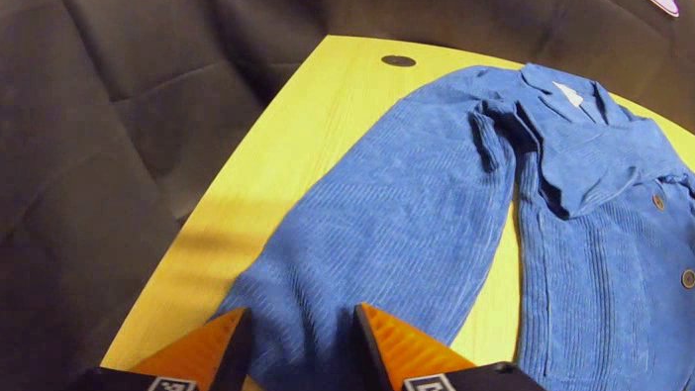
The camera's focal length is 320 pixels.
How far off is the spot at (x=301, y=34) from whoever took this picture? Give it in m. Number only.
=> 0.535
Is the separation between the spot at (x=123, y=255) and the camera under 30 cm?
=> no
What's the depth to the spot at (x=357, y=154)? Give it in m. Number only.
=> 0.244
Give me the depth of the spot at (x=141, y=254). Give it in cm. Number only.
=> 57.0
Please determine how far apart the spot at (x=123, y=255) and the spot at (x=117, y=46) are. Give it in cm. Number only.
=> 47.7
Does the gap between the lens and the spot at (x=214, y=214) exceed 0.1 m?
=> yes
